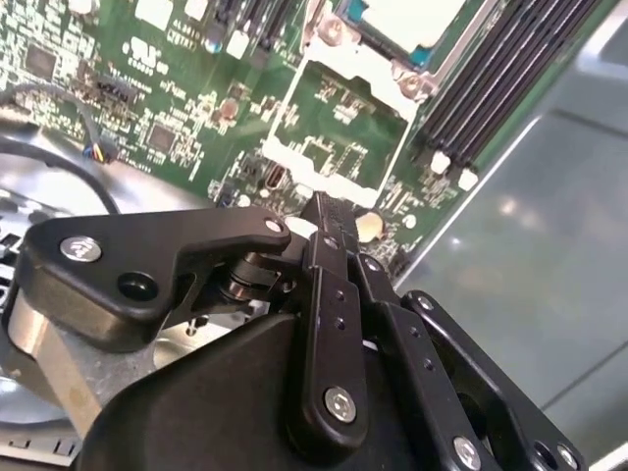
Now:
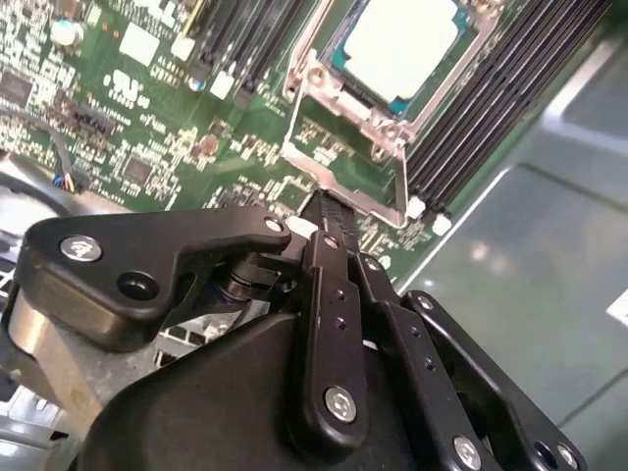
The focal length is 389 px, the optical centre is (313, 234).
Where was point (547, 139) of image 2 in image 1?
[583, 82]
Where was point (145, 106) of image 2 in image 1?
[164, 72]
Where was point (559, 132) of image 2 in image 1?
[597, 74]
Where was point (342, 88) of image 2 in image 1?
[361, 41]
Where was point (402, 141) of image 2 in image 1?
[425, 94]
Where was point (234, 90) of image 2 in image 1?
[250, 50]
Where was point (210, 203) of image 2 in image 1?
[233, 168]
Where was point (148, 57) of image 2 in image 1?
[164, 21]
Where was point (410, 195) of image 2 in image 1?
[434, 151]
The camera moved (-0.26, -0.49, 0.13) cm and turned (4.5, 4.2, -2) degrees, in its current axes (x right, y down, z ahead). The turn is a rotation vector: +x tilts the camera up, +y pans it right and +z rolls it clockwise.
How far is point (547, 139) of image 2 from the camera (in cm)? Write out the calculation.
Match in image 1: (583, 82)
Lens distortion: small
Corrected for the turn = (583, 82) rotated by (-4.5, -4.2, 2) degrees = (541, 131)
Disparity in y = 131 - 139 = -8 px, too small to triangulate
Depth by eye ≈ 20.0 cm
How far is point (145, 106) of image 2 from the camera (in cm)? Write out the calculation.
Match in image 1: (164, 72)
Lens distortion: small
Corrected for the turn = (164, 72) rotated by (-4.5, -4.2, 2) degrees = (141, 97)
Disparity in y = 97 - 106 = -9 px, too small to triangulate
Depth by eye ≈ 17.9 cm
